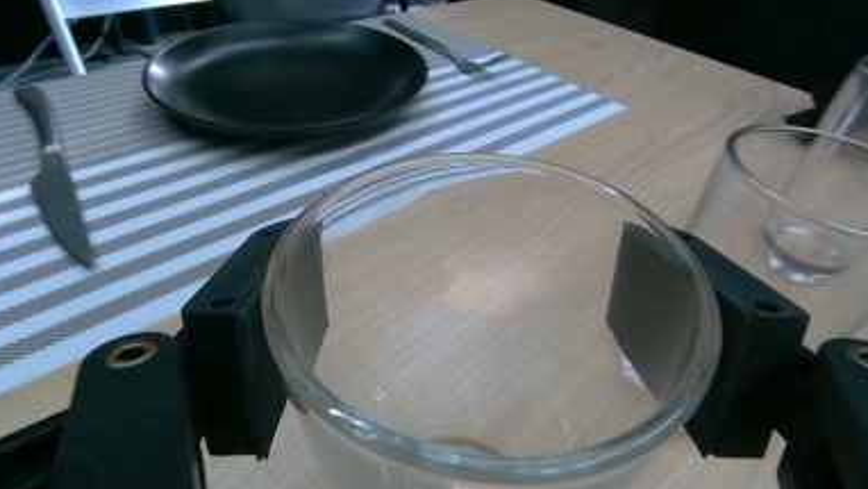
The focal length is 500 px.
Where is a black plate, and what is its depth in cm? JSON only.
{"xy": [266, 80], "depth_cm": 40.0}
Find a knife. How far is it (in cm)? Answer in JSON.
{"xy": [53, 185], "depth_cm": 28.9}
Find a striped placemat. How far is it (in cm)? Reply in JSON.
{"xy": [182, 187], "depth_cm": 30.1}
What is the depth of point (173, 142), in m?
0.339
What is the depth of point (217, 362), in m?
0.072
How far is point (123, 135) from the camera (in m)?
0.342
